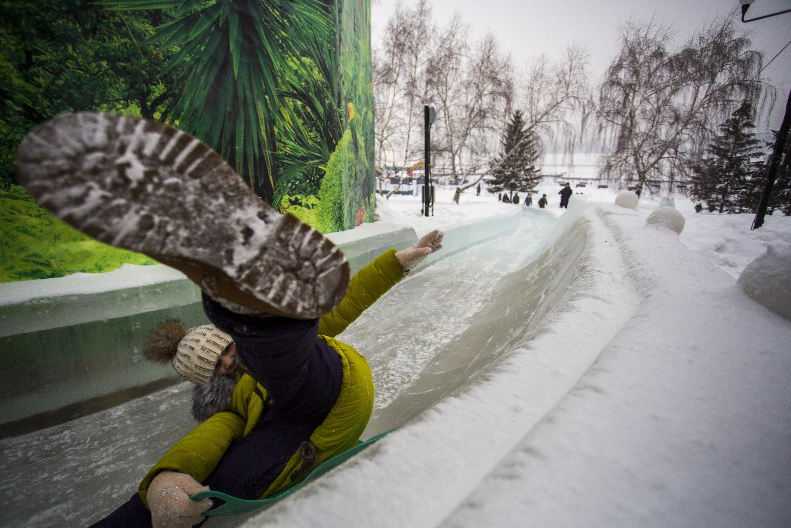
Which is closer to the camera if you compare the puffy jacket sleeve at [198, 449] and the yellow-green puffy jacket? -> the puffy jacket sleeve
